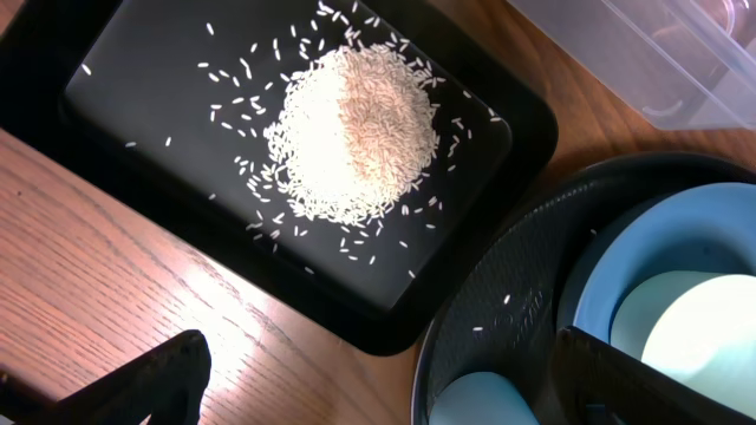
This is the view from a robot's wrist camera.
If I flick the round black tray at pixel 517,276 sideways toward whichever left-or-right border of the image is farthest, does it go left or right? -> left
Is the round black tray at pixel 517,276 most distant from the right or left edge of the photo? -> left
